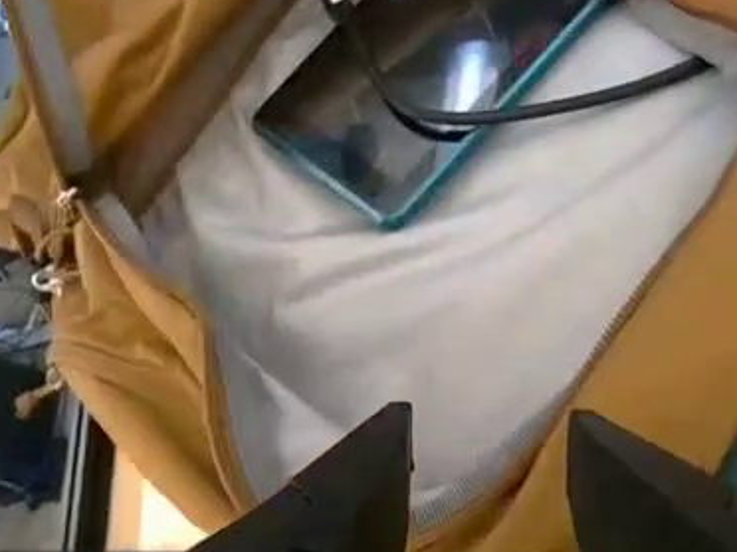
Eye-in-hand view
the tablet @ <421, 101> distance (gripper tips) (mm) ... 197
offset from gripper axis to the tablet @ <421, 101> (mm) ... left by 13, up by 56
